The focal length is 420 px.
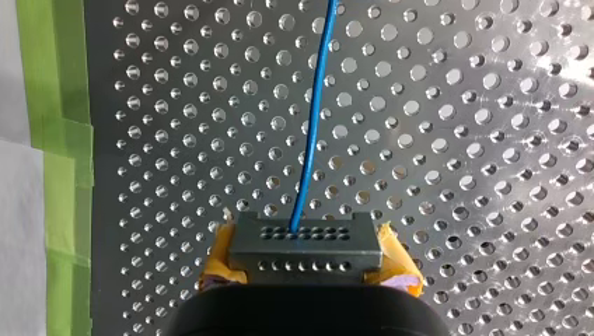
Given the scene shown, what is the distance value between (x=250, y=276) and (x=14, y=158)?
11.35 inches

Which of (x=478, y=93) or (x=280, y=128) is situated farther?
(x=280, y=128)

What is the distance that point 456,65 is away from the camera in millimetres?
239

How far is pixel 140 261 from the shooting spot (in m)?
0.323

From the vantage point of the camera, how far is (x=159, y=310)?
334mm

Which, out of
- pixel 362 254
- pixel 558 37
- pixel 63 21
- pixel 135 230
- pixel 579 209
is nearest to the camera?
pixel 362 254

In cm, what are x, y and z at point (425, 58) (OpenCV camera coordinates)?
(7.2, -6.9, 24.1)

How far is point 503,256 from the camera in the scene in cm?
26.6

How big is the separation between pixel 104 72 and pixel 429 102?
21.1 centimetres

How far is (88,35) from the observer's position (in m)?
0.277

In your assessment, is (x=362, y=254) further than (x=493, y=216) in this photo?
No

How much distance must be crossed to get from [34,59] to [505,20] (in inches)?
11.76

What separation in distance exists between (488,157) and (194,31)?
0.194m

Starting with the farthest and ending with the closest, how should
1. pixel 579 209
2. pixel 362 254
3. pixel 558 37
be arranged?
pixel 579 209 → pixel 558 37 → pixel 362 254

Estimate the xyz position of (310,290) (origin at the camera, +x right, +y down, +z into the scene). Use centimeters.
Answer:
(0.2, 2.2, 8.2)

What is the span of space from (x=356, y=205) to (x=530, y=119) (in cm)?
11.2

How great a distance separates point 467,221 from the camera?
264 mm

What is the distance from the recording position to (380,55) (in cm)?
24.5

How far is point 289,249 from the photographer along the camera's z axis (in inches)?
4.43

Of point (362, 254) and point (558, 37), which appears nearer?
point (362, 254)

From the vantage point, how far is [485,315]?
0.924 ft

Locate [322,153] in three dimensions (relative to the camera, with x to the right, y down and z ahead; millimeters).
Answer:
(15, -17, 269)

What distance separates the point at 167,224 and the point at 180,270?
1.48 inches
